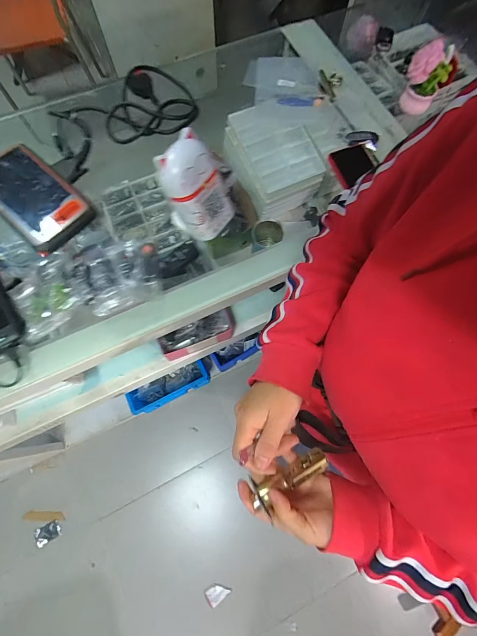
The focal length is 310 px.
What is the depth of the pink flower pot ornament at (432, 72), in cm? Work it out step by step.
Edge pixels: (445, 40), (407, 115)
True size ≈ 16.3 cm
Size in the image = √((445 - 407)² + (115 - 40)²) = 84 px
Depth = focal length × true size / size in the image = 310 × 16.3 / 84 = 60.2 cm
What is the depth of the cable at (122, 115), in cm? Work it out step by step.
Edge pixels: (49, 113), (199, 110)
True size ≈ 29.7 cm
Size in the image = √((199 - 49)² + (113 - 110)²) = 150 px
Depth = focal length × true size / size in the image = 310 × 29.7 / 150 = 61.4 cm
